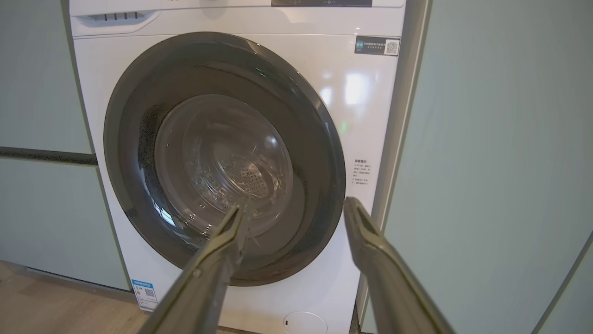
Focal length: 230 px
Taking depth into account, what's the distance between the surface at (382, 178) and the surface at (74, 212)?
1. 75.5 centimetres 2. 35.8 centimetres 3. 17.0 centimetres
1
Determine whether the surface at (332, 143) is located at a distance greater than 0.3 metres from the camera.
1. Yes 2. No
1
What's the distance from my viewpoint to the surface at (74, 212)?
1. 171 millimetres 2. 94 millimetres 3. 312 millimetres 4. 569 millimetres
4
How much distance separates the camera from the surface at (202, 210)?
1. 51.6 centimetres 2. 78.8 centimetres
1
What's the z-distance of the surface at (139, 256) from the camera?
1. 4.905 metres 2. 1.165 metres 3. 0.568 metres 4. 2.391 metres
3
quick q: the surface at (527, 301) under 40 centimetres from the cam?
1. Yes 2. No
2
